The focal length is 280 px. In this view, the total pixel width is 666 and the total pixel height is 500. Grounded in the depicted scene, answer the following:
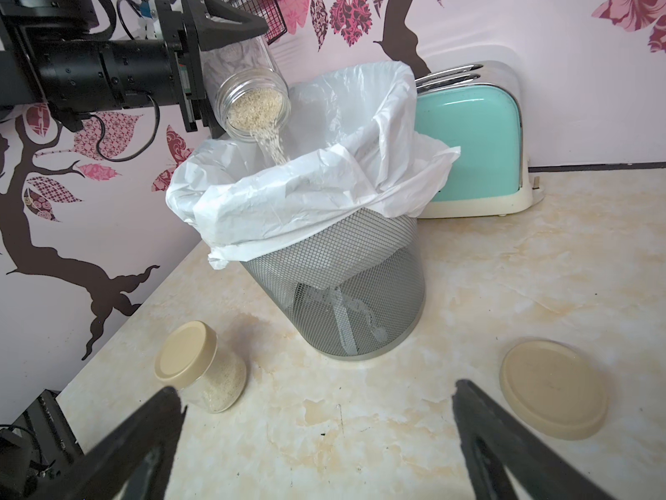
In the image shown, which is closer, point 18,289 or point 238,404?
point 238,404

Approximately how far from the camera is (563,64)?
18.23 inches

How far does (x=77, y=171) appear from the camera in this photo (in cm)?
58.9

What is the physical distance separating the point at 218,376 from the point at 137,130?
62.9 cm

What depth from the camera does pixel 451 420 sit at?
0.322m

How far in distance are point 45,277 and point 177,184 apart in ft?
1.906

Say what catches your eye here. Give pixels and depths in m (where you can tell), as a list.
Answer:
- open glass jar (250, 102)
- loose beige lid (552, 386): 0.302 m
- lined bin (339, 298): 0.303 m
- mint toaster (468, 143)

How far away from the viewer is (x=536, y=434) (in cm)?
29.4

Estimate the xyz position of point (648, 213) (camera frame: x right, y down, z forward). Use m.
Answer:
(0.430, -0.047, 0.406)

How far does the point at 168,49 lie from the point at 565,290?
517mm

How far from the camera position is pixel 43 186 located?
0.548m

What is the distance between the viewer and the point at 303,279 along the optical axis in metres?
0.280

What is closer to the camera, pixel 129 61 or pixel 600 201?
pixel 129 61

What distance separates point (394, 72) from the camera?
10.63 inches

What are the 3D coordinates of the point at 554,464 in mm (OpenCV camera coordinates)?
(48, 43, 65)

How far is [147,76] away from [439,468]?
1.532ft

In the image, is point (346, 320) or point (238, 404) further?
point (238, 404)

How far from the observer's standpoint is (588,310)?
0.351 metres
